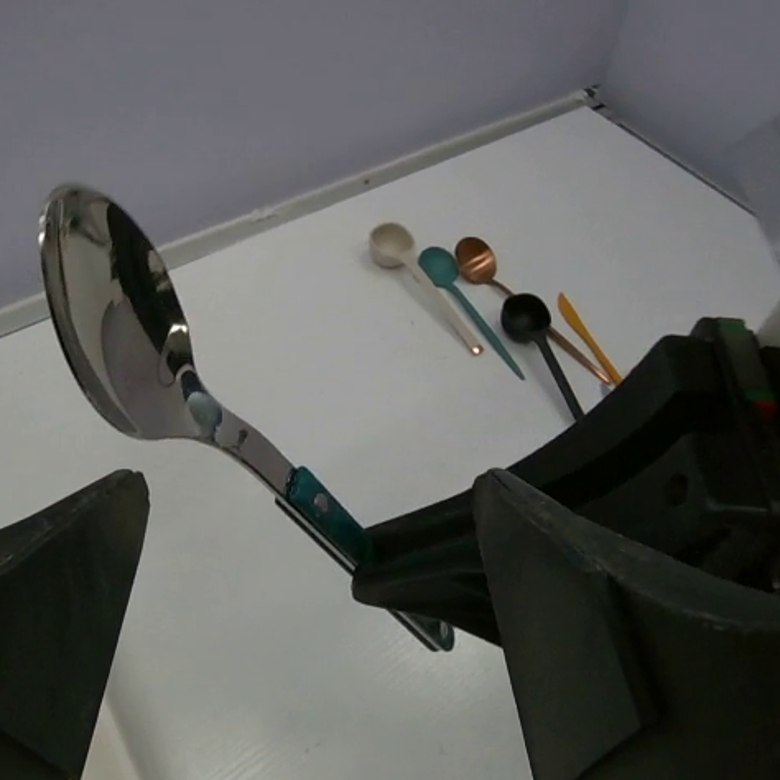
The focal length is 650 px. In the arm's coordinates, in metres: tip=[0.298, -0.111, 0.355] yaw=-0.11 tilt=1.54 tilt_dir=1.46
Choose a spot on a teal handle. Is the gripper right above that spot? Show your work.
Teal handle: at (306, 494)
Going straight down, the gripper lands at: (314, 744)
Error right in the image ≈ 0.000 m
Error up in the image ≈ 0.013 m
Image right, in the arm's axes = (cos(yaw), sin(yaw)) = (cos(-0.11), sin(-0.11)) = (0.994, -0.110)
Image up, in the arm's axes = (-sin(yaw), cos(yaw)) = (0.110, 0.994)
Move = error right * image right + error up * image up = 0.000 * (0.994, -0.110) + 0.013 * (0.110, 0.994) = (0.001, 0.013) m
Target = tip + move = (0.298, -0.111) + (0.001, 0.013) = (0.299, -0.098) m
Length of the move = sqrt(0.001^2 + 0.013^2) = 0.013 m
Lined up (within 0.02 m)? 0.013 < 0.02, so yes
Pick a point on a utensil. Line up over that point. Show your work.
Utensil: at (120, 325)
Going straight down, the gripper lands at: (314, 744)
Error right in the image ≈ -0.039 m
Error up in the image ≈ 0.019 m
Image right, in the arm's axes = (cos(yaw), sin(yaw)) = (cos(-0.11), sin(-0.11)) = (0.994, -0.110)
Image up, in the arm's axes = (-sin(yaw), cos(yaw)) = (0.110, 0.994)
Move = error right * image right + error up * image up = -0.039 * (0.994, -0.110) + 0.019 * (0.110, 0.994) = (-0.037, 0.023) m
Target = tip + move = (0.298, -0.111) + (-0.037, 0.023) = (0.261, -0.088) m
Length of the move = sqrt((-0.037)^2 + 0.023^2) = 0.044 m
Lined up already (within 0.02 m)? 0.044 >= 0.02, so no
